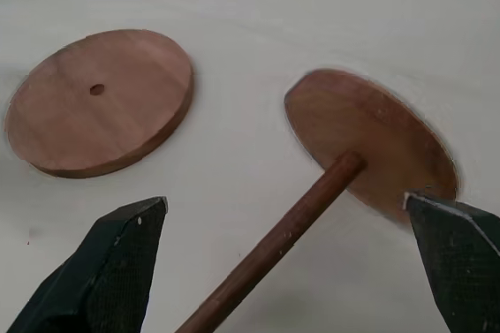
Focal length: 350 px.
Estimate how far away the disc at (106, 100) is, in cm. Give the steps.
True size ≈ 14.4 cm
Edges: (12, 148), (189, 59)
Size in the image = √((189 - 12)² + (148 - 59)²) = 198 px
Distance = focal length × true size / size in the image = 350 × 14.4 / 198 = 25.5 cm
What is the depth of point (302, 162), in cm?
21.5
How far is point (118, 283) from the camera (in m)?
0.068
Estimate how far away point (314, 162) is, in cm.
21.3
